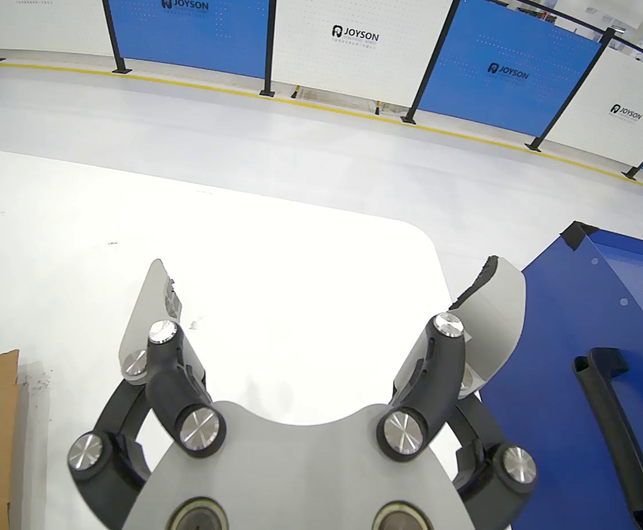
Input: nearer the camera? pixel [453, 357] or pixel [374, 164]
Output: Pixel [453, 357]
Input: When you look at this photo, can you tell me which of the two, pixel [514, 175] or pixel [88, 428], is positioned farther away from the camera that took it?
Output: Pixel [514, 175]
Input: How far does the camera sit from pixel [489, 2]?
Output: 1.93 m
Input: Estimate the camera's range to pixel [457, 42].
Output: 2.16 m
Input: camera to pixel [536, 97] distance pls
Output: 2.45 m
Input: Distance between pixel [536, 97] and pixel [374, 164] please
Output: 1.97 m
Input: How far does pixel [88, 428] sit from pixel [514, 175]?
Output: 2.96 m
